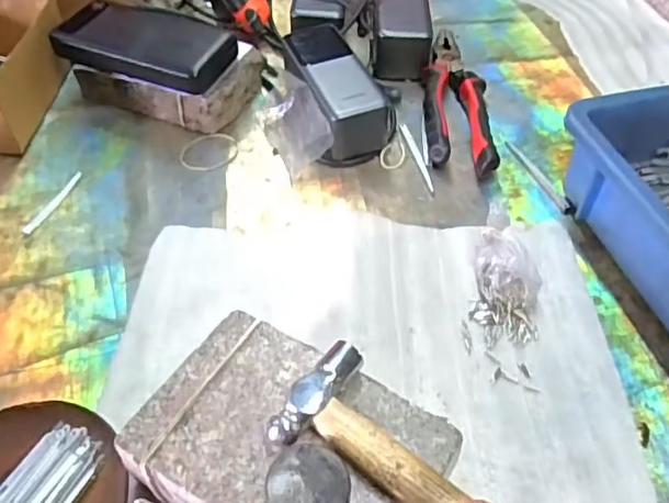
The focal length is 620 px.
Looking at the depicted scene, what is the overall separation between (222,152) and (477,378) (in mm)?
293

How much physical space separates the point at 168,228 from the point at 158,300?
6.7cm

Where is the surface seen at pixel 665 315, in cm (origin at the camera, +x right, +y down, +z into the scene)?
(22.8, 4.4, 42.6)

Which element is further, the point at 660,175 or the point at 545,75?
the point at 545,75

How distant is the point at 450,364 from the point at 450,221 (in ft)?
0.43

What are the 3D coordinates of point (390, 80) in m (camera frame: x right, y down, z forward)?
(0.057, -0.172, 0.622)

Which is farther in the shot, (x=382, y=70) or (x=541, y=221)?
(x=382, y=70)

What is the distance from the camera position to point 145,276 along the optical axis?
0.45m

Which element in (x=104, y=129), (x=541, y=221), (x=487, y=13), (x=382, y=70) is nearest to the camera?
(x=541, y=221)

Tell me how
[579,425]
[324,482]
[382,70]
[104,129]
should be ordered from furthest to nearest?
[382,70] → [104,129] → [579,425] → [324,482]

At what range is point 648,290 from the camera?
43.8cm

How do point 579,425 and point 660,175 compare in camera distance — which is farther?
point 660,175

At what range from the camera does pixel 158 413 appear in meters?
0.32

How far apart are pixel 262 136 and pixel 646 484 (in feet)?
1.30

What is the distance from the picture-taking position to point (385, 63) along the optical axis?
24.00 inches

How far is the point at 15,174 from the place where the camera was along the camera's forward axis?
52.0cm

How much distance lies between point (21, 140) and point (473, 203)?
15.27 inches

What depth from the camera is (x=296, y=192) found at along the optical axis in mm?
509

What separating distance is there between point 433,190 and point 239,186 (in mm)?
163

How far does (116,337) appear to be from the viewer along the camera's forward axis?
1.378 feet

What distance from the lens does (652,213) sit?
0.40 meters

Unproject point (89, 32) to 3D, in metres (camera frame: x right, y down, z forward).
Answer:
(-0.216, -0.192, 0.543)

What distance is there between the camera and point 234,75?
1.806ft
